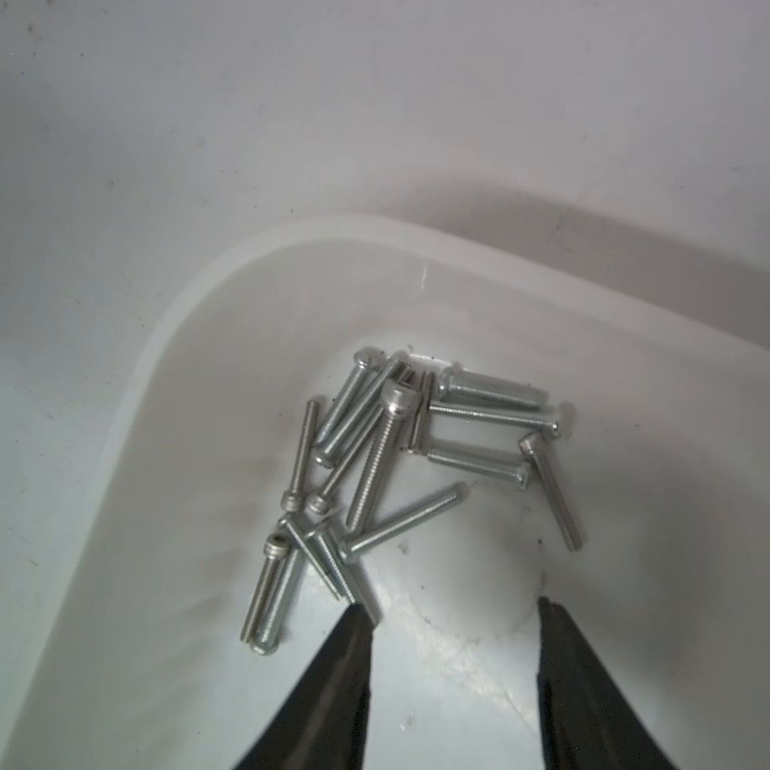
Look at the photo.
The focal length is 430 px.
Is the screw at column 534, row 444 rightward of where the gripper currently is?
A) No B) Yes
B
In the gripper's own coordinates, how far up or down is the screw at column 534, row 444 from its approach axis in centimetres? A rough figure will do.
1cm up.
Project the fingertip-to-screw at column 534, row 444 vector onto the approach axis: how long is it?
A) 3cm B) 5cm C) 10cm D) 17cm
B
